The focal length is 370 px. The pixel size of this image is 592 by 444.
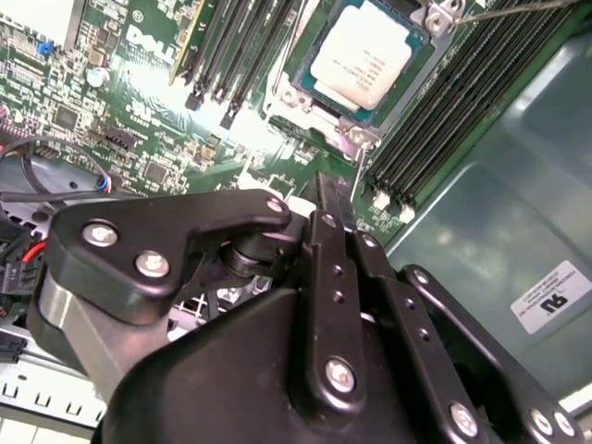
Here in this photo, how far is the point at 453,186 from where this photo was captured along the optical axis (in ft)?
0.758

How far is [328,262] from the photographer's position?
0.096m

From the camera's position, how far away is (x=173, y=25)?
0.623 ft

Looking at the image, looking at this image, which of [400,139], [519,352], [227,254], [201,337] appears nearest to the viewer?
[201,337]

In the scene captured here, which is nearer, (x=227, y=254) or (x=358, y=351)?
(x=358, y=351)

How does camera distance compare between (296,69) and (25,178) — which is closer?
(296,69)

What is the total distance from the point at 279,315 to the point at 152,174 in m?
0.187

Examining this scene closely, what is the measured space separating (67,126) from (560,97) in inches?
10.84

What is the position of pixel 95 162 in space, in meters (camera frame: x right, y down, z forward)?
(-0.117, -0.034, 0.213)

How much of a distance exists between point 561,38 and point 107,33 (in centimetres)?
24.1

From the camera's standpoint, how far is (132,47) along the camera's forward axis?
0.196 m

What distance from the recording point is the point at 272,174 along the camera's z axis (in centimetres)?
23.6

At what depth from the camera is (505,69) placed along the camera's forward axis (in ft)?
0.660

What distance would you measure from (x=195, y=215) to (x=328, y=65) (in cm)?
13.8

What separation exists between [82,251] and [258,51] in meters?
0.163

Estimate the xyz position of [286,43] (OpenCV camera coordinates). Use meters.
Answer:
(-0.005, -0.094, 0.194)

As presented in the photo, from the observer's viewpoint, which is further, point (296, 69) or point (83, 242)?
point (296, 69)

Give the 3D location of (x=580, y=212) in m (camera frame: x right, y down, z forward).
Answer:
(0.117, -0.003, 0.149)

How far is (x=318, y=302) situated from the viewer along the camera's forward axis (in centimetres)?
7.8

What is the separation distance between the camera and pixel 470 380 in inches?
3.87

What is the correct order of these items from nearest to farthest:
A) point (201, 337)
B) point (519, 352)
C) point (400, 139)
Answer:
point (201, 337) < point (519, 352) < point (400, 139)

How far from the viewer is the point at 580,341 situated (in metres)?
0.126
